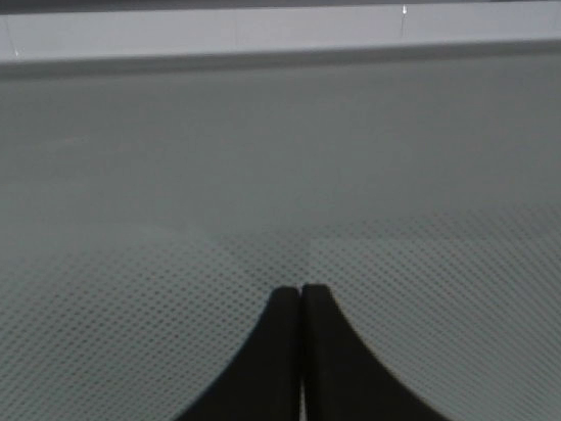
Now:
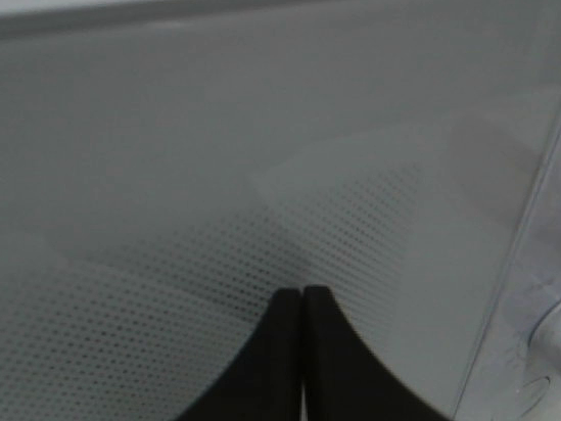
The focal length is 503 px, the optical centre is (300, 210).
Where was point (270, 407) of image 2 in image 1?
on the gripper
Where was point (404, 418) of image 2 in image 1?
on the gripper
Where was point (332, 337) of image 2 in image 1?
on the gripper
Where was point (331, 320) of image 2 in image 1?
on the gripper
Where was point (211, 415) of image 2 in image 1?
on the gripper
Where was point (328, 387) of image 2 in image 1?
on the gripper
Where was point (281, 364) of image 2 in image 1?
on the gripper
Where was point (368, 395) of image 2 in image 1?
on the gripper
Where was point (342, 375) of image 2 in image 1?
on the gripper
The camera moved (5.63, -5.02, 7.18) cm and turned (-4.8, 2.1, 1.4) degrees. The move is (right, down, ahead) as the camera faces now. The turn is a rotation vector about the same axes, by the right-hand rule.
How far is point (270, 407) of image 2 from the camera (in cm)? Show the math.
In image 1: it moves with the camera, so can't triangulate
Depth by eye ≈ 7.2 cm
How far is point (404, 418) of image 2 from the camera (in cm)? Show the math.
In image 1: it moves with the camera, so can't triangulate
Depth by eye ≈ 6.8 cm
